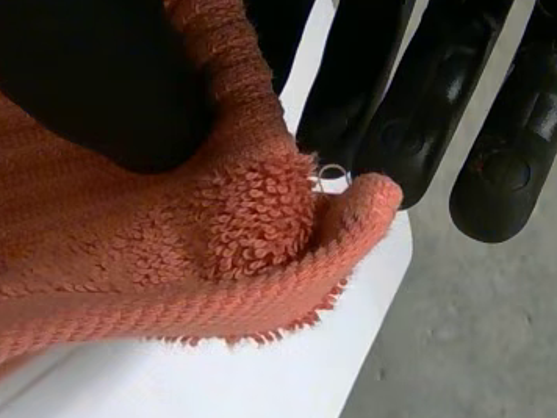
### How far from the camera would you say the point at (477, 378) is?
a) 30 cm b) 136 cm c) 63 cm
c) 63 cm

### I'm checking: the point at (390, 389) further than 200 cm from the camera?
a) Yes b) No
b) No

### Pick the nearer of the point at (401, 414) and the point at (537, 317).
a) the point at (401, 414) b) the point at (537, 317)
b) the point at (537, 317)

